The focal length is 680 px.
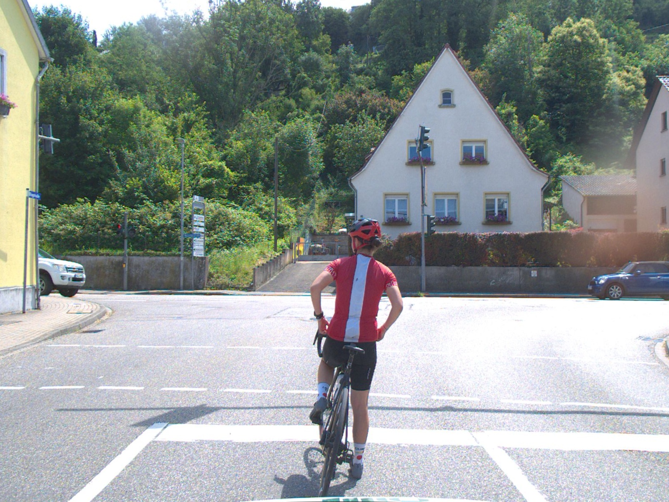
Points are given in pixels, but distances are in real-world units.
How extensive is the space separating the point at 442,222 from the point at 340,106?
3546 centimetres

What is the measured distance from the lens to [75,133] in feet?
136

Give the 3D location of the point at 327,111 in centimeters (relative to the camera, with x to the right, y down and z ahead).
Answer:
(-69, -1351, 6832)

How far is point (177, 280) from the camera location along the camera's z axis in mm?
30903

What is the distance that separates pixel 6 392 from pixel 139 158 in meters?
31.7

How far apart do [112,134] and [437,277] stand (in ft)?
76.1

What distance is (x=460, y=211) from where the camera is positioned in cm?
3476

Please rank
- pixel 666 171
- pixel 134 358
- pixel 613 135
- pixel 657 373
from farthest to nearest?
1. pixel 613 135
2. pixel 666 171
3. pixel 134 358
4. pixel 657 373

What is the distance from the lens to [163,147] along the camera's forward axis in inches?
1738

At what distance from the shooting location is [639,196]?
43.1m

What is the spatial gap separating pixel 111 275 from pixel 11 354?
21.8 meters

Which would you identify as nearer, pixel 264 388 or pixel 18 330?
pixel 264 388

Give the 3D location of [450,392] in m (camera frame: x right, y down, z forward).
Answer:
(1.27, 1.46, 7.33)

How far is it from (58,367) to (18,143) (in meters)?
8.85

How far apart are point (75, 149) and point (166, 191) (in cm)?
857

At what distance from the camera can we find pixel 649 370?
8933 millimetres

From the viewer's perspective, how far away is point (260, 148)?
5321 centimetres

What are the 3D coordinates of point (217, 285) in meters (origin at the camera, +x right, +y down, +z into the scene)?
(-5.33, 1.47, 30.73)

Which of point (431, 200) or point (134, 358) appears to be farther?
point (431, 200)

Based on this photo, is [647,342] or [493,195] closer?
[647,342]

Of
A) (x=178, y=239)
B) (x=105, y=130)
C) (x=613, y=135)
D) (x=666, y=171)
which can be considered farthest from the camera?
(x=613, y=135)

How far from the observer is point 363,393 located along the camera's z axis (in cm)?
450

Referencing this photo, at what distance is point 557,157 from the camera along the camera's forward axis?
5958 cm
